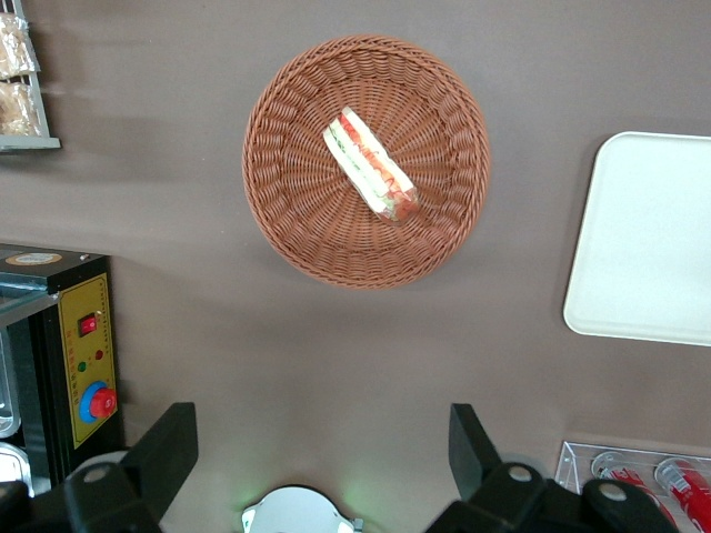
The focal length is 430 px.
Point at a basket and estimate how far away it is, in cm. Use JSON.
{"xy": [312, 215], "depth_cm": 57.5}
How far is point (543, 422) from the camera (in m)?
0.640
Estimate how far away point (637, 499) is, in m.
0.093
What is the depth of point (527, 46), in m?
0.506
